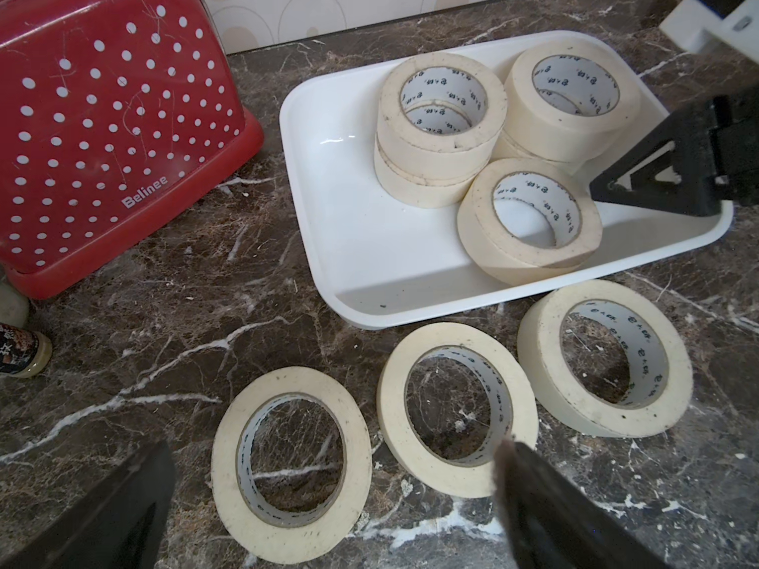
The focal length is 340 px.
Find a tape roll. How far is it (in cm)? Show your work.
Position in the image: (288, 538)
Endpoints: (211, 465), (370, 465)
Size in pixels = 370 - 211 = 159 px
Actual size ~ 11.3 cm
Depth = focal length * actual size / size in pixels = 340 * 11.3 / 159 = 24.2 cm
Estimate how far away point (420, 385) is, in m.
0.294
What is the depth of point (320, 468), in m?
0.271
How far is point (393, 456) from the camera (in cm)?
27.3
